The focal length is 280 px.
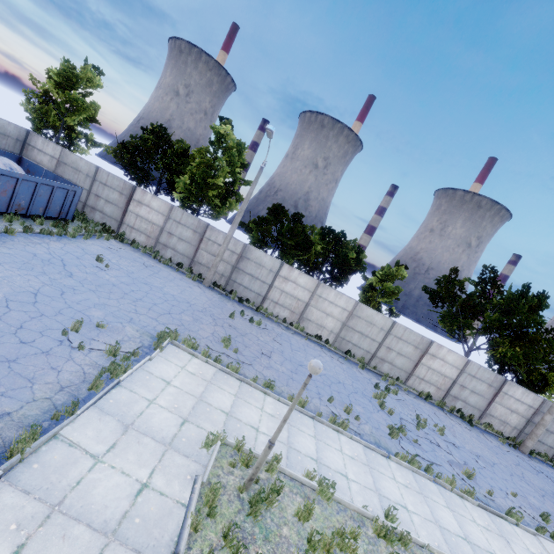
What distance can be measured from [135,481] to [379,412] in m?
11.6

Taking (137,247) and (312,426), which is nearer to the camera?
(312,426)

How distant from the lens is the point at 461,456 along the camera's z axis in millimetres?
13422

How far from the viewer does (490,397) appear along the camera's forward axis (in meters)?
19.7

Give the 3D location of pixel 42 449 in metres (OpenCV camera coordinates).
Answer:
(-4.30, 3.17, 5.15)

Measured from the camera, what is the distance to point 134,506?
502 centimetres

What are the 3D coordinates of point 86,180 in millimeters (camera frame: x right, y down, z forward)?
(-13424, -6783, 19805)

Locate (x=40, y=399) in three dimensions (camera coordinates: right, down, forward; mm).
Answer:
(-5063, 2633, 6019)

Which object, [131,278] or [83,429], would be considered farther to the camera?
[131,278]

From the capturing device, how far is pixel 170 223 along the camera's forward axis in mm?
19853

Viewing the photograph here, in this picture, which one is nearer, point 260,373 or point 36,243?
point 260,373

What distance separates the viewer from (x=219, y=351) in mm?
11562

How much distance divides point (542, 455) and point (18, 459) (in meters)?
28.3

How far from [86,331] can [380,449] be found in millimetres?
10903

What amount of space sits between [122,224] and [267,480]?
19175 mm

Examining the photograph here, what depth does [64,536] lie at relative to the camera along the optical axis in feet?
13.8

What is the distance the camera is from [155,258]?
18.9 m

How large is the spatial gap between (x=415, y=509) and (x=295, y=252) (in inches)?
666

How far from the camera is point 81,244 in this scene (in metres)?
15.2

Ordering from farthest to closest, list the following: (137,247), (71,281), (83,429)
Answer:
1. (137,247)
2. (71,281)
3. (83,429)

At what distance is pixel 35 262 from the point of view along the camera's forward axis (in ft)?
36.6

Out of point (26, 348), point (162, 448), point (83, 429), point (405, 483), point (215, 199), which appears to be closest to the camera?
point (83, 429)

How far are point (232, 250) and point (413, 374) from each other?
608 inches
